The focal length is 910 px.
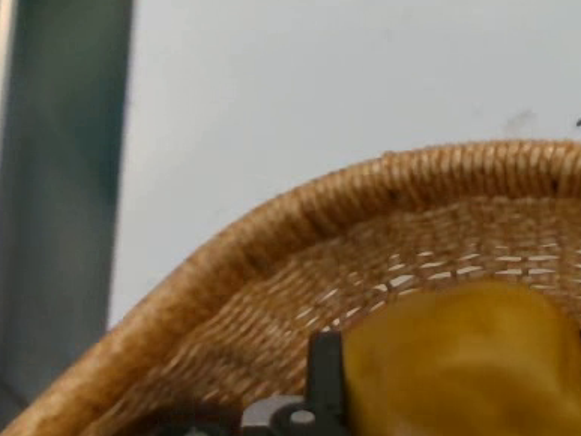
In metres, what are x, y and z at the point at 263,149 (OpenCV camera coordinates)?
(-0.011, -0.028, 0.364)

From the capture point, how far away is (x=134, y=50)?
40.1 centimetres

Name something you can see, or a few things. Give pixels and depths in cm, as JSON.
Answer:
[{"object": "vegetable", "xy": [478, 394], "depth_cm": 14.8}]

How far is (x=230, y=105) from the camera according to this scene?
0.37 m

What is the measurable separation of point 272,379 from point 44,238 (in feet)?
1.27

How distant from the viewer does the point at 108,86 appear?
67.2 cm

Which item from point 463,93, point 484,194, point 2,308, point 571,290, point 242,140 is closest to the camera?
point 484,194

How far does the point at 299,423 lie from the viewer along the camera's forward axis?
0.14 metres

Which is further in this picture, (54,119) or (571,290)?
(54,119)

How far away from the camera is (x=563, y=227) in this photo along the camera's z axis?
246 millimetres

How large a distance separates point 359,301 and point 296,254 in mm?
32

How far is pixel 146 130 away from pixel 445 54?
13.2cm

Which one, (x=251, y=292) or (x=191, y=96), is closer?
(x=251, y=292)

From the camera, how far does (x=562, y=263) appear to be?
258mm

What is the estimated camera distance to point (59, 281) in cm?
66.0

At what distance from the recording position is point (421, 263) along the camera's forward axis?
0.882 feet

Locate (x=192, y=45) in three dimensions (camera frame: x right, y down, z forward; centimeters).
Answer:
(-4.2, -7.3, 38.7)

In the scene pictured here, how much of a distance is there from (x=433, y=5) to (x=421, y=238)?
120 mm
